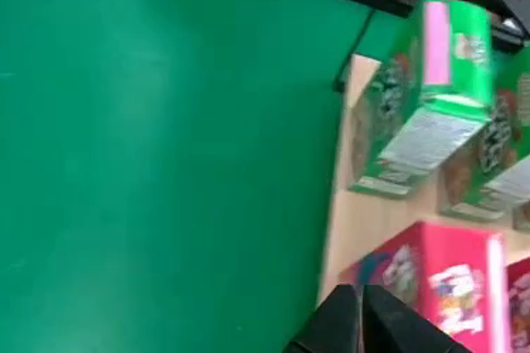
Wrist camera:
For the slowest grab of the green cereal box @ [423, 105], should the gripper parked at the left or right edge of the picture be used?
[A] right
[B] left
B
To slide the green cereal box @ [423, 105] toward the centre of the photo, which side of it should you push on, left or right?
[A] left
[B] right
B
